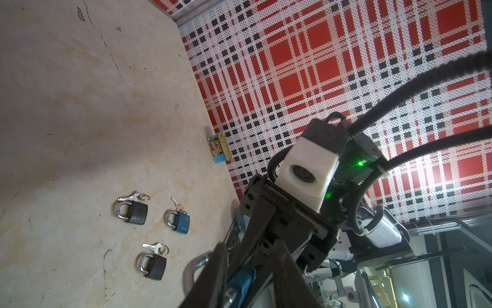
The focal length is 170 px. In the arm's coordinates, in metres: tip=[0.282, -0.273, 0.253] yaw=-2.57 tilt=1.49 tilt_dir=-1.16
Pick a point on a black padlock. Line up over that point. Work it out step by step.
Black padlock: pixel (156, 267)
Where the gripper would land: left of the picture
Gap right in the picture ≈ 0.139 m
Gap up in the picture ≈ 0.081 m
Picture right, in the arm's axes = (cos(yaw), sin(yaw)) = (cos(-2.57), sin(-2.57)) = (-0.841, -0.541)
Picture up, in the arm's axes = (-sin(yaw), cos(yaw)) = (0.541, -0.841)
Move = gap right × picture right + gap up × picture up = 0.139 × (-0.841, -0.541) + 0.081 × (0.541, -0.841) = (-0.073, -0.143) m
Goal = tip + move = (0.282, -0.273) + (-0.073, -0.143) = (0.209, -0.416) m
Distance to move = √((-0.073)² + (-0.143)²) = 0.161 m
Lined up before moving (within 0.02 m)? 0.161 ≥ 0.02, so no
